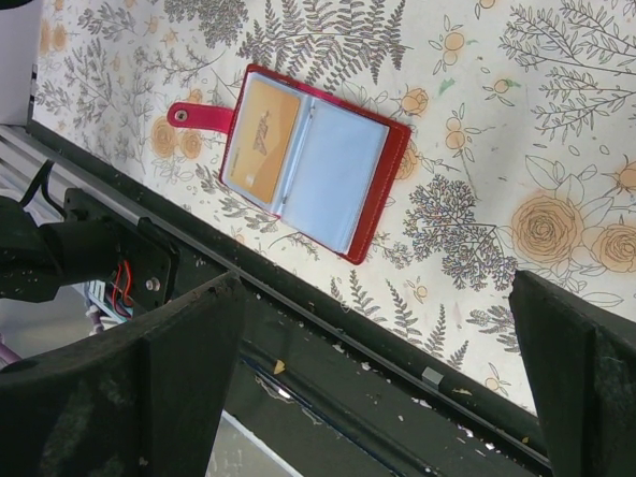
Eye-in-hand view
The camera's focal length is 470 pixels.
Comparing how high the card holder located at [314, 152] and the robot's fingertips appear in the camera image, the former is higher.
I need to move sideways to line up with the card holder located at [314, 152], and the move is 4.7 centimetres to the left.
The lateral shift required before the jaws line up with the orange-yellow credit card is 8.4 centimetres to the left.
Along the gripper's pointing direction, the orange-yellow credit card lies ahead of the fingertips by 21.5 centimetres.
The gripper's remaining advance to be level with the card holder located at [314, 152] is 17.4 centimetres.
